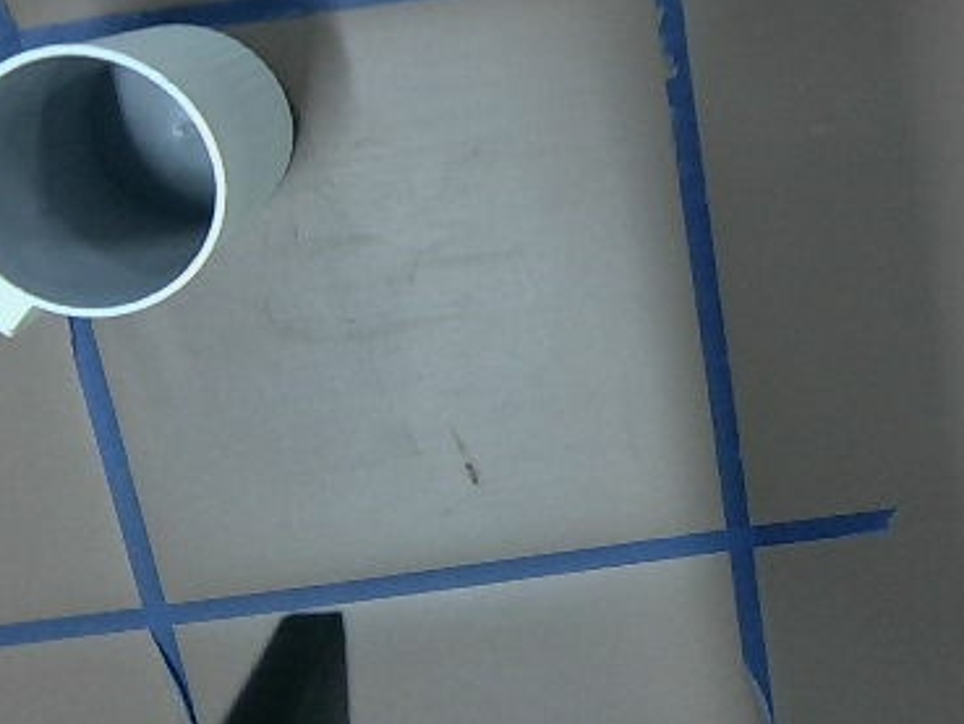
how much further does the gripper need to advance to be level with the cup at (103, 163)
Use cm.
30 centimeters
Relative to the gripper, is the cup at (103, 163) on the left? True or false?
True
